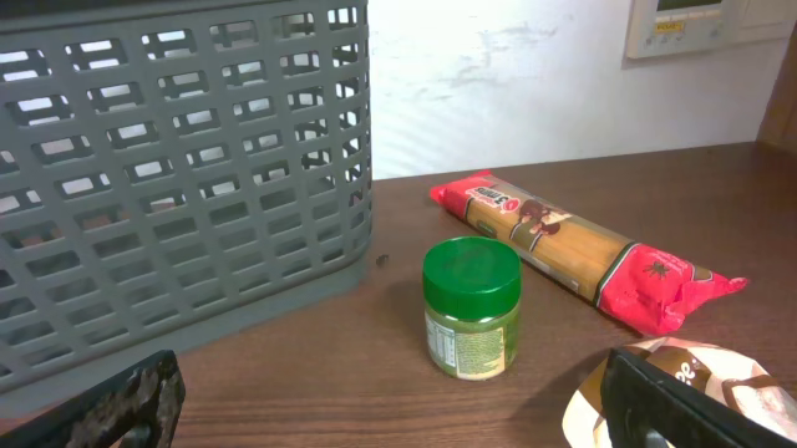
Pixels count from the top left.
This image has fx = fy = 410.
> The gripper should point straight at the brown packet at <717, 371>. How far must it move in each in-plane direction in cm? Use signs: + is right and down.
(19.0, 10.7)
> the depth at the brown packet at <717, 371> in cm?
23.6
